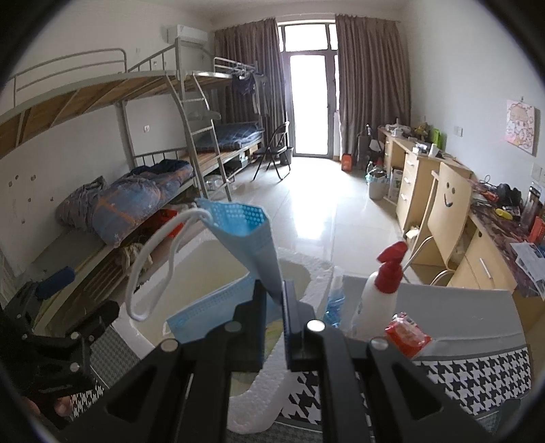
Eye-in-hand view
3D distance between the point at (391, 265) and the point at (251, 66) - 148.2 inches
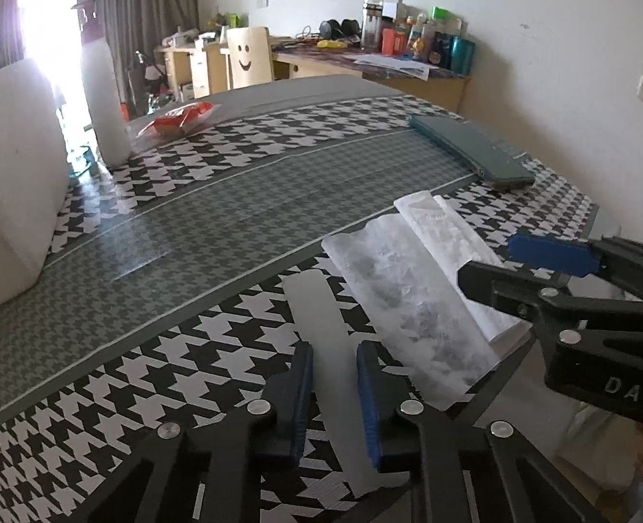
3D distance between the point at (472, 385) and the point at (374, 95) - 17.4 inches
